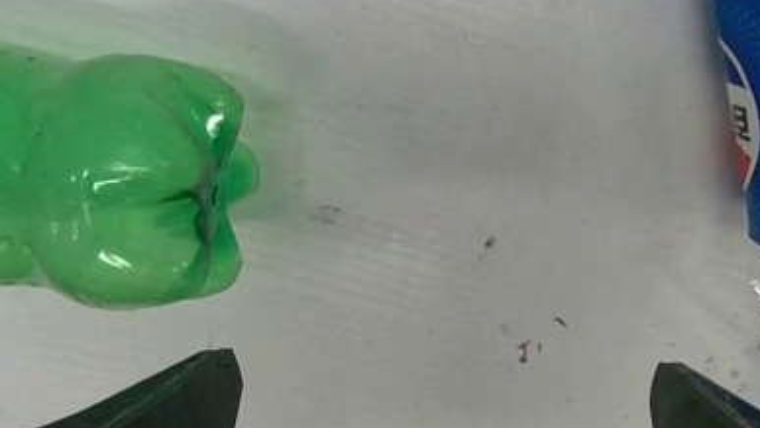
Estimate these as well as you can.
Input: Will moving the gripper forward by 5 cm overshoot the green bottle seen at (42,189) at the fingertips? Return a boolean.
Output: True
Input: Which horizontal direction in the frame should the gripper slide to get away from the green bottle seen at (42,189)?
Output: Right
